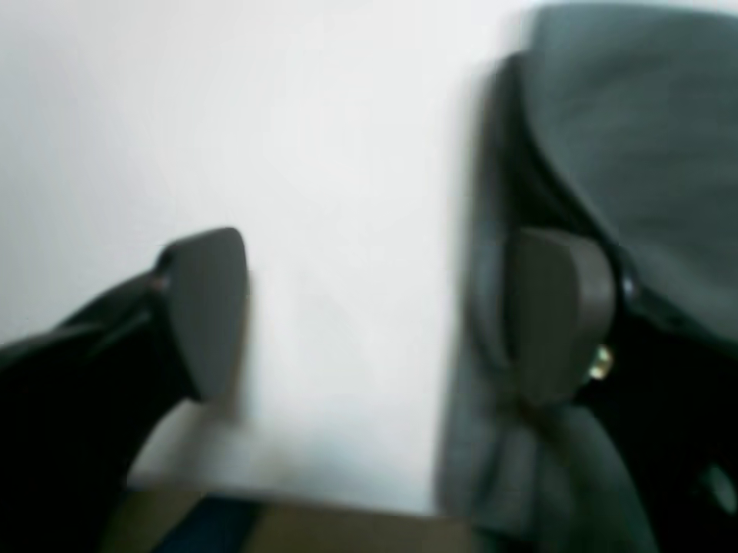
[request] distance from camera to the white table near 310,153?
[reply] Roughly 128 mm.
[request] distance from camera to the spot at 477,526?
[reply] Roughly 144 mm.
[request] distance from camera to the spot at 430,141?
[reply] Roughly 120 mm.
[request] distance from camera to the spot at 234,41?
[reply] Roughly 125 mm.
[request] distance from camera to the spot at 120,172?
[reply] Roughly 141 mm.
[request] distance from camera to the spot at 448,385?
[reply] Roughly 135 mm.
